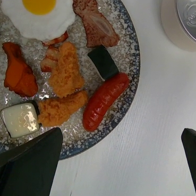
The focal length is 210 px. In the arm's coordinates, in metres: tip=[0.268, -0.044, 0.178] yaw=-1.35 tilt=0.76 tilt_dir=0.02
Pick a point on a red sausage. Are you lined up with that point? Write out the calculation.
Red sausage: pixel (105, 101)
Spot straight below the gripper: (105, 108)
Offset right in the picture ~ 0.000 m
Offset up in the picture ~ 0.009 m
Picture right, in the arm's axes = (cos(yaw), sin(yaw)) = (cos(-1.35), sin(-1.35)) = (0.219, -0.976)
Picture up, in the arm's axes = (-sin(yaw), cos(yaw)) = (0.976, 0.219)
Move = offset right * picture right + offset up * picture up = 0.000 * (0.219, -0.976) + 0.009 * (0.976, 0.219) = (0.009, 0.002) m
Goal = tip + move = (0.268, -0.044) + (0.009, 0.002) = (0.277, -0.042) m
Distance to move = sqrt(0.009**2 + 0.002**2) = 0.009 m
Lined up (within 0.02 m)? 0.009 < 0.02, so yes
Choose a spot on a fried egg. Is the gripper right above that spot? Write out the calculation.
Fried egg: pixel (37, 1)
Spot straight below the gripper: (105, 108)
Offset right in the picture ~ -0.083 m
Offset up in the picture ~ 0.132 m
Picture right, in the arm's axes = (cos(yaw), sin(yaw)) = (cos(-1.35), sin(-1.35)) = (0.219, -0.976)
Picture up, in the arm's axes = (-sin(yaw), cos(yaw)) = (0.976, 0.219)
Move = offset right * picture right + offset up * picture up = -0.083 * (0.219, -0.976) + 0.132 * (0.976, 0.219) = (0.111, 0.110) m
Goal = tip + move = (0.268, -0.044) + (0.111, 0.110) = (0.379, 0.066) m
Distance to move = sqrt(0.111**2 + 0.110**2) = 0.156 m
Lined up (within 0.02 m)? 0.156 >= 0.02, so no
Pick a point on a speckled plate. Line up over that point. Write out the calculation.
Speckled plate: pixel (130, 57)
Spot straight below the gripper: (105, 108)
Offset right in the picture ~ 0.037 m
Offset up in the picture ~ 0.071 m
Picture right, in the arm's axes = (cos(yaw), sin(yaw)) = (cos(-1.35), sin(-1.35)) = (0.219, -0.976)
Picture up, in the arm's axes = (-sin(yaw), cos(yaw)) = (0.976, 0.219)
Move = offset right * picture right + offset up * picture up = 0.037 * (0.219, -0.976) + 0.071 * (0.976, 0.219) = (0.077, -0.021) m
Goal = tip + move = (0.268, -0.044) + (0.077, -0.021) = (0.345, -0.065) m
Distance to move = sqrt(0.077**2 + (-0.021)**2) = 0.080 m
Lined up before moving (within 0.02 m)? 0.080 >= 0.02, so no
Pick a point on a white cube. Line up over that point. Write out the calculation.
White cube: pixel (20, 119)
Spot straight below the gripper: (105, 108)
Offset right in the picture ~ -0.110 m
Offset up in the picture ~ -0.013 m
Picture right, in the arm's axes = (cos(yaw), sin(yaw)) = (cos(-1.35), sin(-1.35)) = (0.219, -0.976)
Picture up, in the arm's axes = (-sin(yaw), cos(yaw)) = (0.976, 0.219)
Move = offset right * picture right + offset up * picture up = -0.110 * (0.219, -0.976) + (-0.013) * (0.976, 0.219) = (-0.037, 0.105) m
Goal = tip + move = (0.268, -0.044) + (-0.037, 0.105) = (0.231, 0.061) m
Distance to move = sqrt((-0.037)**2 + 0.105**2) = 0.111 m
Lined up before moving (within 0.02 m)? 0.111 >= 0.02, so no
